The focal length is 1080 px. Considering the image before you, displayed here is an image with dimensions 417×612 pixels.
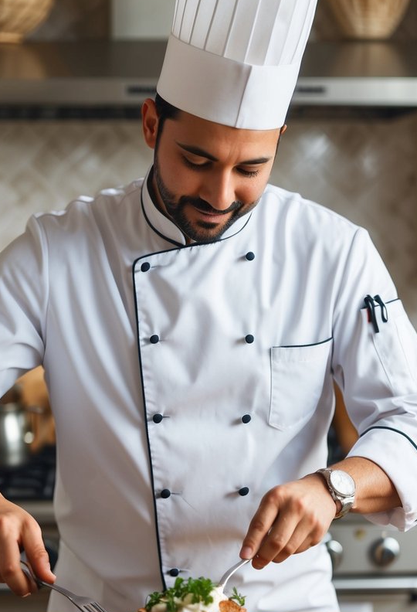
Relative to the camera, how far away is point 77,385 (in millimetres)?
1759

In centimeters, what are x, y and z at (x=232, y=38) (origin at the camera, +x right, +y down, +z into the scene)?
(4, -40, 162)

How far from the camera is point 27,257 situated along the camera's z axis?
179cm

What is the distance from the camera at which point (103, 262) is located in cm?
181

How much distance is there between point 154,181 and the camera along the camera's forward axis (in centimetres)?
178

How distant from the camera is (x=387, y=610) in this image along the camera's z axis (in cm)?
252

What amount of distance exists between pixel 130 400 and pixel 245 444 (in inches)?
7.9

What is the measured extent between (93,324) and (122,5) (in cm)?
131

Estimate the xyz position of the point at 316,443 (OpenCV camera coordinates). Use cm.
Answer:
(18, 23, 177)

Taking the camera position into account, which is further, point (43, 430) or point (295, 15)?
point (43, 430)

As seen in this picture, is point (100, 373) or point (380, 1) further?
point (380, 1)

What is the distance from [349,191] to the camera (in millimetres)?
3112

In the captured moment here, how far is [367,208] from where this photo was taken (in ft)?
10.2

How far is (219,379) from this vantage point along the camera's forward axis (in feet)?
5.67

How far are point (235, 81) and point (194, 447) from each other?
0.57 m

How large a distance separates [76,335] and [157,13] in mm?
1309

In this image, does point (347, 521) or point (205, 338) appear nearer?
point (205, 338)

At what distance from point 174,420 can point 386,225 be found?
157 centimetres

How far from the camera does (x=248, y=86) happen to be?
161 cm

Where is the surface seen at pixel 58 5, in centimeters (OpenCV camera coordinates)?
(-42, -84, 302)

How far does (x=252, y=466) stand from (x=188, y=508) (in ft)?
0.40
